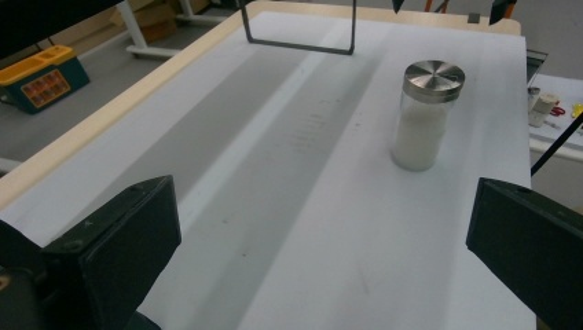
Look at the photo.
Physically, the jar is about 92 millimeters in length.
The real width of the jar is roughly 37 millimeters.
From where the picture was taken, the jar is about 230 millimeters away.
